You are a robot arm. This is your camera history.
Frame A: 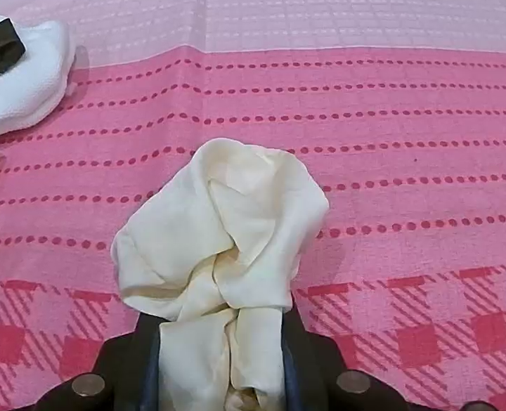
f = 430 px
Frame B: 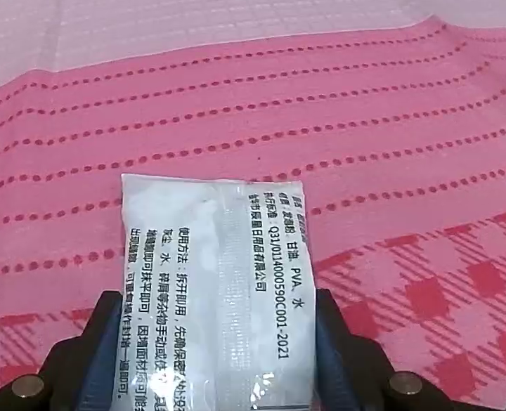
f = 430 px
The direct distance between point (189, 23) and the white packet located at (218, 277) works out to 169 mm.
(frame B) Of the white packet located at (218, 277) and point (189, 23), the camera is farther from point (189, 23).
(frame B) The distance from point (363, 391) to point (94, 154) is 135 mm.
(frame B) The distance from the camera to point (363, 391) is 79 mm.
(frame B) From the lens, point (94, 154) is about 165 mm away.
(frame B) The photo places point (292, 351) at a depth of 102 mm.
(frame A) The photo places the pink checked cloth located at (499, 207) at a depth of 148 mm.
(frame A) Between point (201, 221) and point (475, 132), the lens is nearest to point (201, 221).
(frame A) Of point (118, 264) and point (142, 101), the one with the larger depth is point (142, 101).
